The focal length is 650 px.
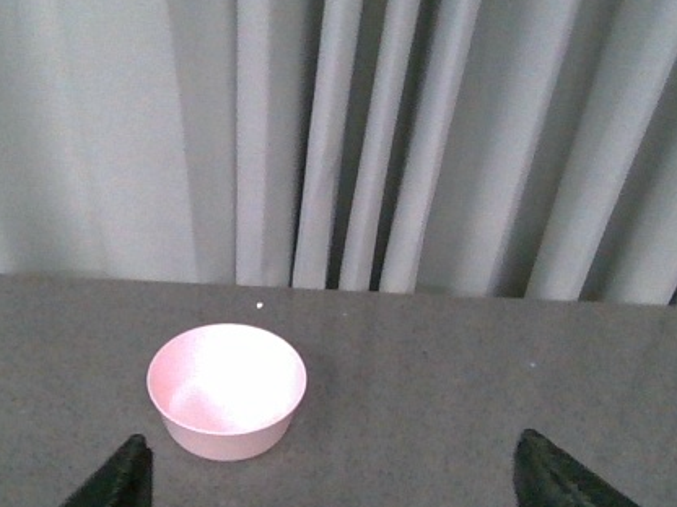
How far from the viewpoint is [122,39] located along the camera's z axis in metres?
0.533

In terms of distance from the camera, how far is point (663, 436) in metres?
0.539

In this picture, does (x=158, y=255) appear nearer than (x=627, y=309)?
Yes

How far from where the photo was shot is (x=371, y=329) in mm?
630

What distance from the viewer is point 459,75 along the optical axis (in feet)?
1.770

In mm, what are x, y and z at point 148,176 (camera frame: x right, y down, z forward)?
(-179, -73, 604)

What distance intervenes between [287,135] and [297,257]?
131 millimetres

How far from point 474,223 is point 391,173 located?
0.107 metres

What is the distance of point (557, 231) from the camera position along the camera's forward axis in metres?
0.671

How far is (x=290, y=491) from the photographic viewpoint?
45.0 cm

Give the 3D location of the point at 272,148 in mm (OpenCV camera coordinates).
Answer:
(-59, -93, 583)

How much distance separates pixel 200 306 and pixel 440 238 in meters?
0.249

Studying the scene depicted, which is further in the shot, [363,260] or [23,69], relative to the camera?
[363,260]

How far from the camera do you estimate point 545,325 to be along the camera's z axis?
2.162ft

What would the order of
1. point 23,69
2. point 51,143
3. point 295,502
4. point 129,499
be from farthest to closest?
point 51,143 → point 23,69 → point 295,502 → point 129,499

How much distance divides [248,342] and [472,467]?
204 mm

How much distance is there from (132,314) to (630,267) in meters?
0.505

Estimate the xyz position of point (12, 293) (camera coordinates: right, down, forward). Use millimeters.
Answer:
(-331, 40, 627)

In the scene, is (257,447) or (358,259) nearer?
(257,447)

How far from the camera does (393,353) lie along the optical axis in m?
0.600

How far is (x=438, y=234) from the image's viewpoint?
2.176 feet

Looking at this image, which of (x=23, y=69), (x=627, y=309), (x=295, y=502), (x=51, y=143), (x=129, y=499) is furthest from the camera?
(x=627, y=309)

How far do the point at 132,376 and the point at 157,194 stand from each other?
0.179 metres
